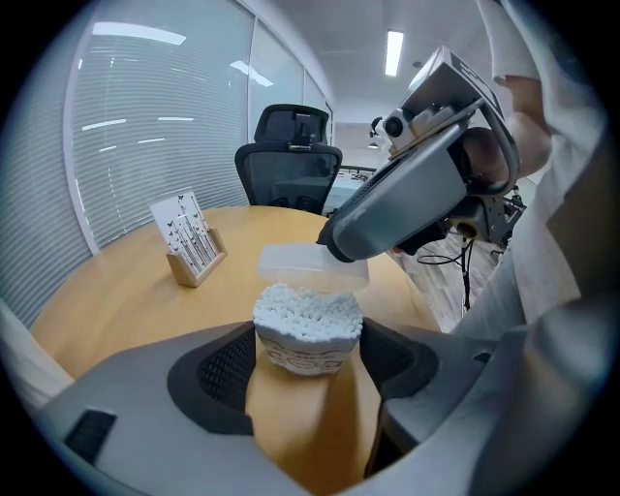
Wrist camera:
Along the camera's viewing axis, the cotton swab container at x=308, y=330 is 0.069 meters out.
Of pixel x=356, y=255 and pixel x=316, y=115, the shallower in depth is pixel x=356, y=255.
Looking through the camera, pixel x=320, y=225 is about 0.417 meters away.
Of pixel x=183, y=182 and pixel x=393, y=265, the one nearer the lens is pixel x=393, y=265.
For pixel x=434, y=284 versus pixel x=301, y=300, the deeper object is pixel x=434, y=284.
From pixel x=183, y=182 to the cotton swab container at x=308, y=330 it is 0.951 meters.
